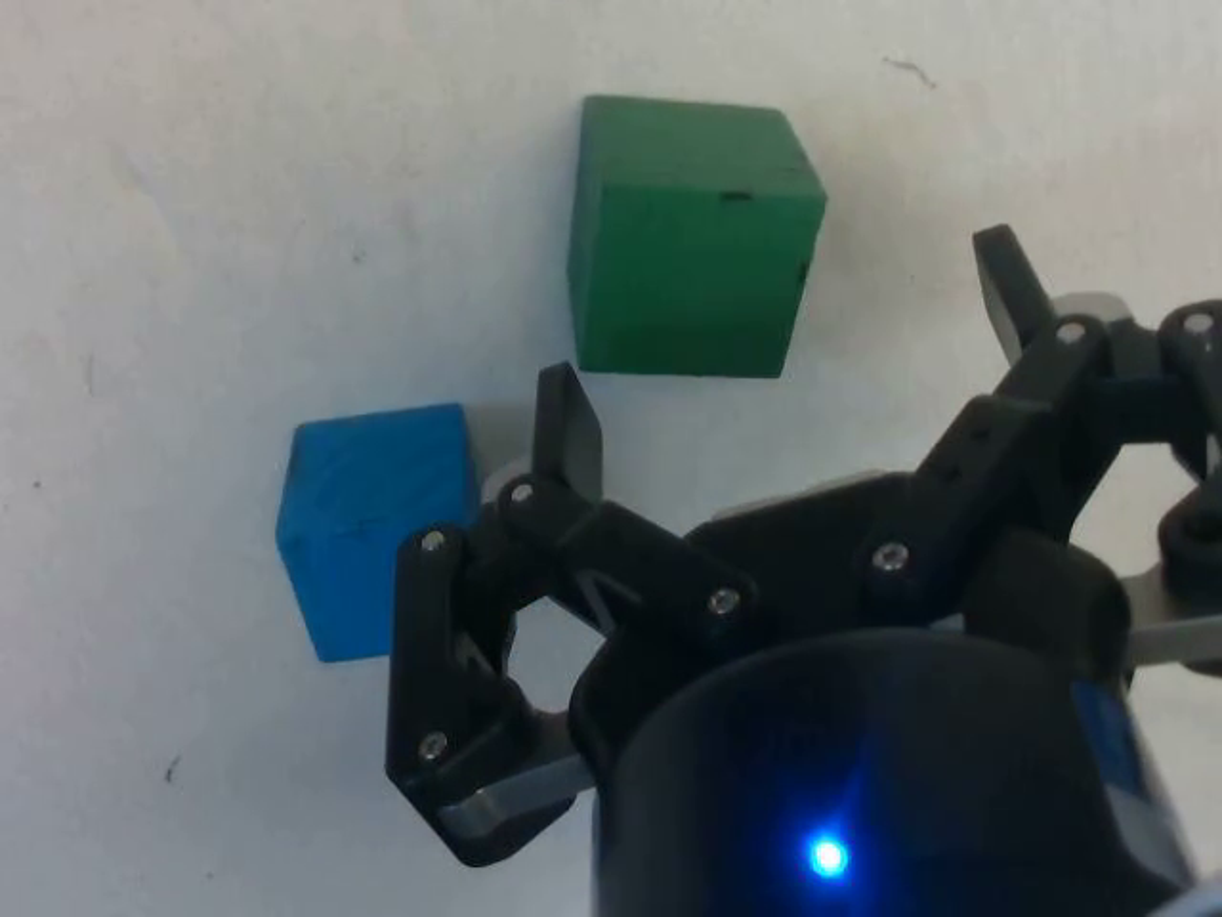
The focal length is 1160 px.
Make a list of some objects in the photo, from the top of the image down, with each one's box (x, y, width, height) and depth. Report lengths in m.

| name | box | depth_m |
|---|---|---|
| green cube | [569, 96, 258, 280] | 0.251 |
| blue cube | [277, 405, 202, 256] | 0.310 |

